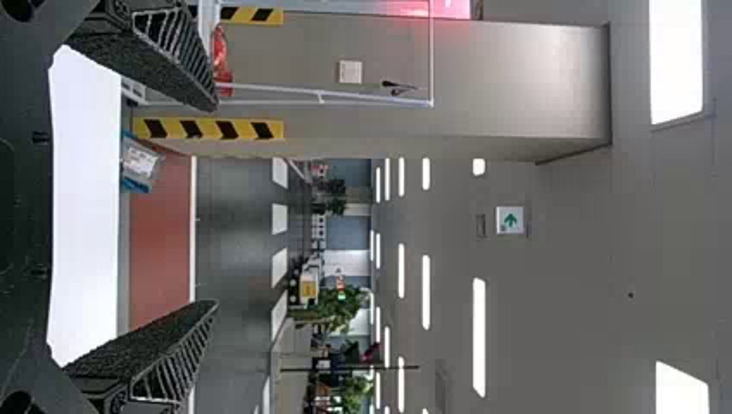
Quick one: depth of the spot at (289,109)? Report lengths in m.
2.018 metres.
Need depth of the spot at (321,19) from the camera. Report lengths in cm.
207.1 centimetres.
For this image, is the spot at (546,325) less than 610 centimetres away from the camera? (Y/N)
Y.
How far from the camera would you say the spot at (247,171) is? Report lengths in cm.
473.2 centimetres.
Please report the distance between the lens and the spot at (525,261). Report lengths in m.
3.174 metres.
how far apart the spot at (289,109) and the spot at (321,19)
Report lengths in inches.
21.5 inches.
